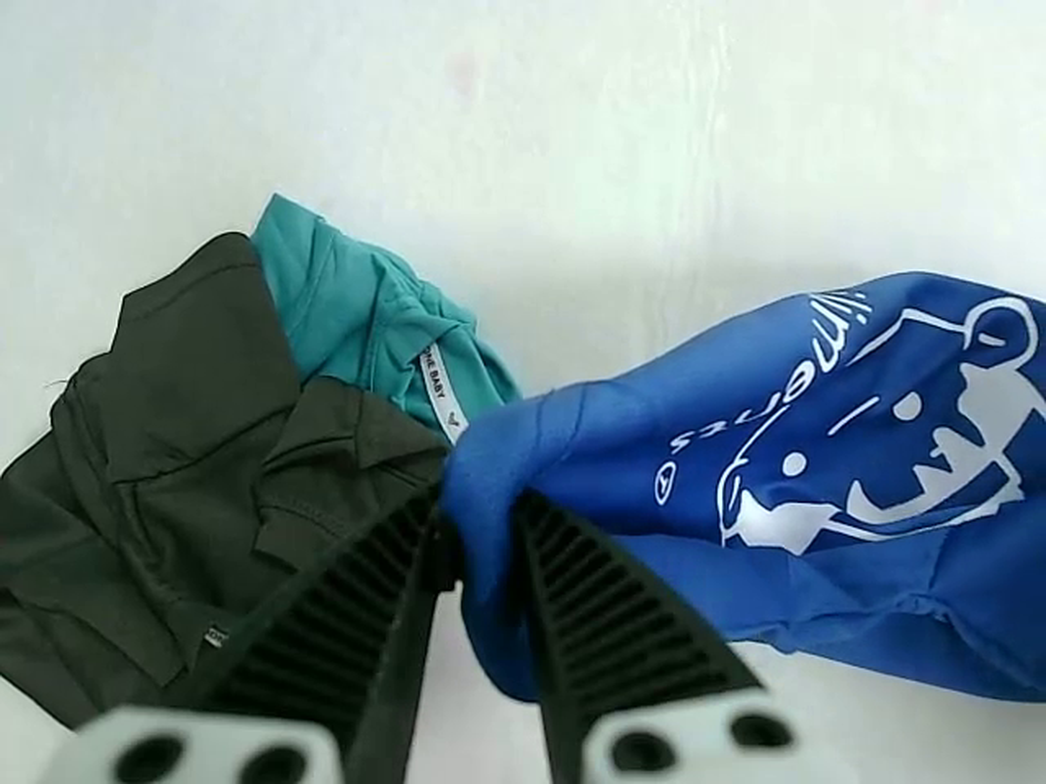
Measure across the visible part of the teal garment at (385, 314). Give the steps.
Real size ≈ 5.1 cm
Opposite edges: (351, 382), (409, 269)
Size in the image = √((409 − 351)² + (382 − 269)²) = 127 px
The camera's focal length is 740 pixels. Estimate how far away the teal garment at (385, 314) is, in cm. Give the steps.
Depth = focal length × real size ÷ size in the image = 740 × 5.1 ÷ 127 = 29.7 cm
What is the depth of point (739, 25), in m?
0.296
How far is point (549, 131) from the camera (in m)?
0.307
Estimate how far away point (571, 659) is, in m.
0.090
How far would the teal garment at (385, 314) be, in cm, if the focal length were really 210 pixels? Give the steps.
Depth = focal length × real size ÷ size in the image = 210 × 5.1 ÷ 127 = 8.4 cm
